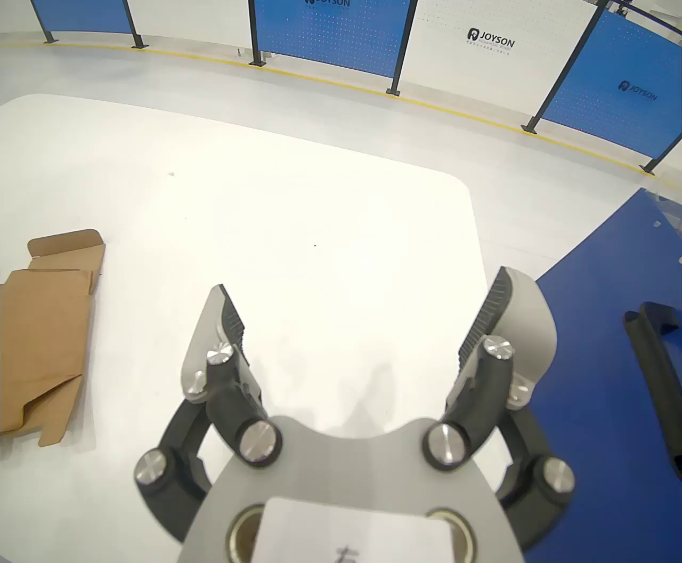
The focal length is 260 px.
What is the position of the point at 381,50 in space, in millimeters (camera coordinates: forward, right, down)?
(2372, 265, -2141)

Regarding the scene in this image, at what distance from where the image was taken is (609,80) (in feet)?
6.616

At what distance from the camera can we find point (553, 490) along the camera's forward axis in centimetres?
5.9

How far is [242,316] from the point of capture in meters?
0.255

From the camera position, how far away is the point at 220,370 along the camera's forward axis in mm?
76

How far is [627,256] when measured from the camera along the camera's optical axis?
254mm

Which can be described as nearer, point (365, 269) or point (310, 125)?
point (365, 269)

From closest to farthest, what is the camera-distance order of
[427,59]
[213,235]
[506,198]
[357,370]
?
[357,370]
[213,235]
[506,198]
[427,59]

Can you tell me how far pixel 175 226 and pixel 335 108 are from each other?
7.887ft

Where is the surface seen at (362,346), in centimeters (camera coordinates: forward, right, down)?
(25.8, 1.0, 7.4)

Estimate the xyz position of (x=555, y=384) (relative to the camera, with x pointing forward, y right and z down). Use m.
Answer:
(0.262, 0.210, 0.116)

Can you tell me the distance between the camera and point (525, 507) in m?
0.057

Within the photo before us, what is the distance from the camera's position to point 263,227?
33.3 cm

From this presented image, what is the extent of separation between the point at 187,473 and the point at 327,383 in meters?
0.175

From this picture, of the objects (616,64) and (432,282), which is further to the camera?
(616,64)

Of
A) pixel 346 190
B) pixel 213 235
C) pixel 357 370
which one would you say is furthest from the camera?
pixel 346 190

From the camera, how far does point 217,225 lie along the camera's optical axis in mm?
323

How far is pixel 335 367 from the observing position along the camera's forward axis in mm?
241

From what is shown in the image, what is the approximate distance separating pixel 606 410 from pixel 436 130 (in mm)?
2537

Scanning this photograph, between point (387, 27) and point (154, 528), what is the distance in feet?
10.538

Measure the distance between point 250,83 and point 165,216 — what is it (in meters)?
2.782

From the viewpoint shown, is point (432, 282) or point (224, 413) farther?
point (432, 282)

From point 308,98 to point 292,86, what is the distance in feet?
0.969
